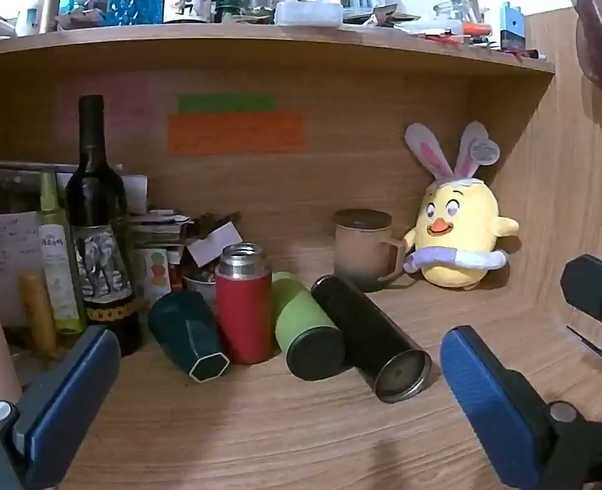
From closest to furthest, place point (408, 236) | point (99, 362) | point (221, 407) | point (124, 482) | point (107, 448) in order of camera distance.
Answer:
point (99, 362), point (124, 482), point (107, 448), point (221, 407), point (408, 236)

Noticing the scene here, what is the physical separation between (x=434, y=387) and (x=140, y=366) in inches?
12.78

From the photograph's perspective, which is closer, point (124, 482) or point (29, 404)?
point (29, 404)

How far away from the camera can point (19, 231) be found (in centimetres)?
36.6

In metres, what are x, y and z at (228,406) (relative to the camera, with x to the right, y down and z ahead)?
(-0.068, 0.158, 0.349)

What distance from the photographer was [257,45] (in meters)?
0.36

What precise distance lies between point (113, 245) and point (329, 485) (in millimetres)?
310

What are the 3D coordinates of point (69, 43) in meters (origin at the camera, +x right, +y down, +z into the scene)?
(-0.215, -0.186, 0.278)

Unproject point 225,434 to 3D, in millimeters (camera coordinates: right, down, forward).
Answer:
(-65, 170, 313)

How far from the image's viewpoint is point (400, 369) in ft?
1.16

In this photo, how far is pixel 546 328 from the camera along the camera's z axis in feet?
1.52

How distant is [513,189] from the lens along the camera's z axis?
1.854 ft

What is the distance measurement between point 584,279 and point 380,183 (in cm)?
55.4

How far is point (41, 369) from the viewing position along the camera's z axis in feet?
1.18

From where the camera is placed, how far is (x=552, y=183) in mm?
481

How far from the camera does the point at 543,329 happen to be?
46.3 cm

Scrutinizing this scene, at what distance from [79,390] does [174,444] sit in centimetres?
26.3

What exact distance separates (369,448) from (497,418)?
0.864 feet

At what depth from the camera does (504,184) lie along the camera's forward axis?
1.917 ft

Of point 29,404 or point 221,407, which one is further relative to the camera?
point 221,407

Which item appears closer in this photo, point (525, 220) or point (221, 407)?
point (221, 407)

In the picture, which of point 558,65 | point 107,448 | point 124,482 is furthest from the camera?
point 558,65

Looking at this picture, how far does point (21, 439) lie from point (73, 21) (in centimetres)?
39.3
